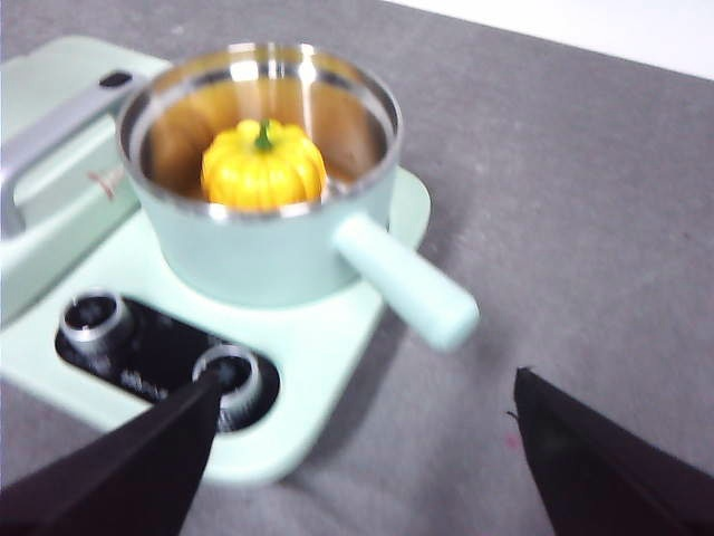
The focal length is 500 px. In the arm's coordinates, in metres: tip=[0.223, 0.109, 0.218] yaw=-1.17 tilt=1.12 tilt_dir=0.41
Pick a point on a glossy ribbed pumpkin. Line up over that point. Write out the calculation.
Glossy ribbed pumpkin: at (262, 165)
Going straight down, the gripper lands: below the image
Error right in the image ≈ -0.067 m
Error up in the image ≈ 0.198 m
Image right, in the arm's axes = (cos(yaw), sin(yaw)) = (cos(-1.17), sin(-1.17)) = (0.390, -0.921)
Image up, in the arm's axes = (-sin(yaw), cos(yaw)) = (0.921, 0.390)
Move = error right × image right + error up × image up = -0.067 × (0.390, -0.921) + 0.198 × (0.921, 0.390) = (0.156, 0.139) m
Target = tip + move = (0.223, 0.109) + (0.156, 0.139) = (0.379, 0.248) m
Distance to move = √(0.156² + 0.139²) = 0.209 m
Lined up before moving (within 0.02 m)? 0.209 ≥ 0.02, so no
